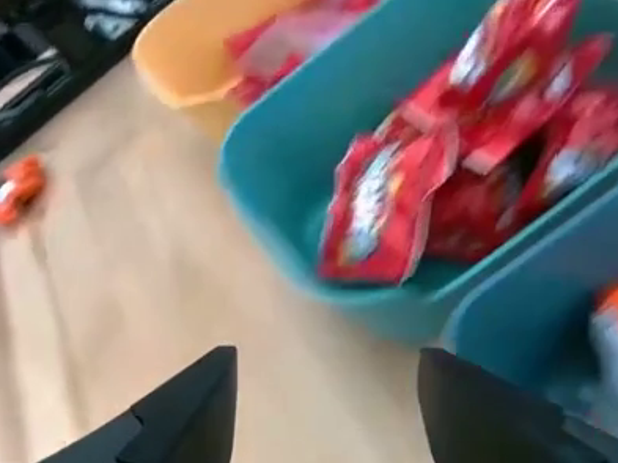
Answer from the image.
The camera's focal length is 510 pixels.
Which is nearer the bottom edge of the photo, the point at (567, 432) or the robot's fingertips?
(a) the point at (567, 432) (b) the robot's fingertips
(a) the point at (567, 432)

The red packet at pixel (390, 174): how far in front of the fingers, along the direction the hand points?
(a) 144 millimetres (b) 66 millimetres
(a) 144 millimetres

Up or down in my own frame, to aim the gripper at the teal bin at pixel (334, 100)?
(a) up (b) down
(a) up

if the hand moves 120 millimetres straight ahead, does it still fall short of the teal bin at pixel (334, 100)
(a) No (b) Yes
(b) Yes

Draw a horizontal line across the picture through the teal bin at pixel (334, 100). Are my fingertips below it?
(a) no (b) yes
(b) yes

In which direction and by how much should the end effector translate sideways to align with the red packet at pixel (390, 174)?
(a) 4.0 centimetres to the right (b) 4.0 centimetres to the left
(a) 4.0 centimetres to the right

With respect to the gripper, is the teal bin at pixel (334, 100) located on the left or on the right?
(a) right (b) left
(a) right

